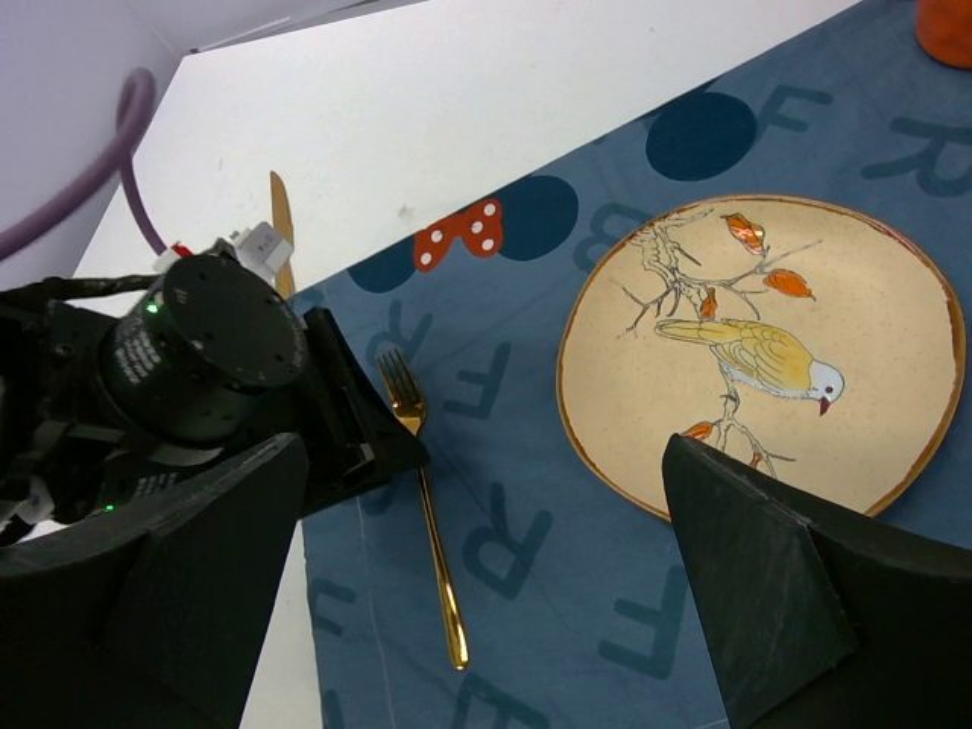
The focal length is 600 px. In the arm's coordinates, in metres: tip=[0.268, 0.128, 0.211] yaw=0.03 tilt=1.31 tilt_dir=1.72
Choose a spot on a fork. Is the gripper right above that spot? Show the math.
Fork: pixel (426, 517)
Spot straight below the gripper: (651, 549)
Offset right in the picture ~ -0.140 m
Offset up in the picture ~ 0.028 m
Picture right, in the arm's axes = (cos(yaw), sin(yaw)) = (cos(0.03), sin(0.03)) = (1.000, 0.030)
Picture up, in the arm's axes = (-sin(yaw), cos(yaw)) = (-0.030, 1.000)
Move = offset right * picture right + offset up * picture up = -0.140 * (1.000, 0.030) + 0.028 * (-0.030, 1.000) = (-0.141, 0.024) m
Goal = tip + move = (0.268, 0.128) + (-0.141, 0.024) = (0.127, 0.152) m
Length of the move = sqrt((-0.141)**2 + 0.024**2) = 0.143 m
Lined up (within 0.02 m)? 0.143 >= 0.02, so no
